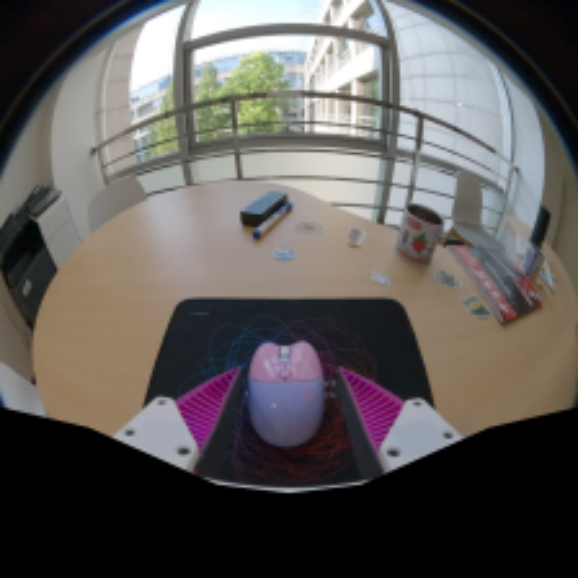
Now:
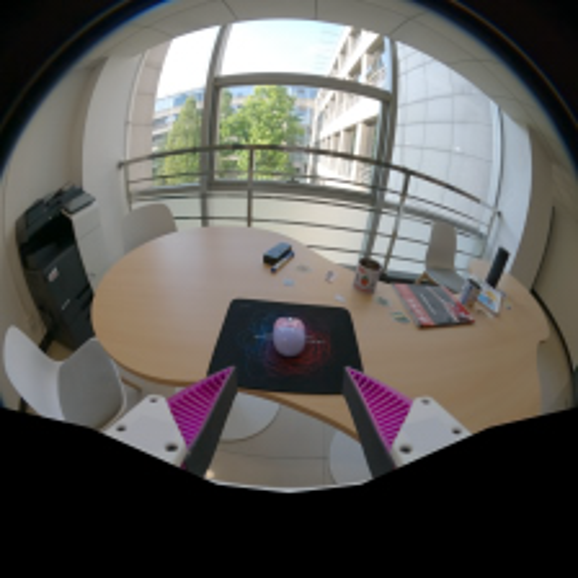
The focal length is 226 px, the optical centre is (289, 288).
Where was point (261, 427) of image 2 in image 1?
hidden
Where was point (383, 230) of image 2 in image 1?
[398, 181]
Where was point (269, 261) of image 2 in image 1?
[251, 222]
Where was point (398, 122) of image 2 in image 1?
[401, 65]
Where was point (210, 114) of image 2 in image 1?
[183, 77]
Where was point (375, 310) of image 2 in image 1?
[440, 297]
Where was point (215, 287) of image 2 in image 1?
[158, 280]
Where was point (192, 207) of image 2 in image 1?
[174, 177]
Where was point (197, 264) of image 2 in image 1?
[144, 243]
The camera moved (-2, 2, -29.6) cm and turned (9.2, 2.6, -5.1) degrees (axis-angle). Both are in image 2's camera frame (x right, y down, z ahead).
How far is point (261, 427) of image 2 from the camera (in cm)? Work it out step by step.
Match in image 1: hidden, so can't triangulate
Depth: about 94.1 cm
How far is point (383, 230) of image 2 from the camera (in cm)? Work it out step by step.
Match in image 1: (398, 181)
Lens distortion: too large to triangulate
Depth: about 190.5 cm
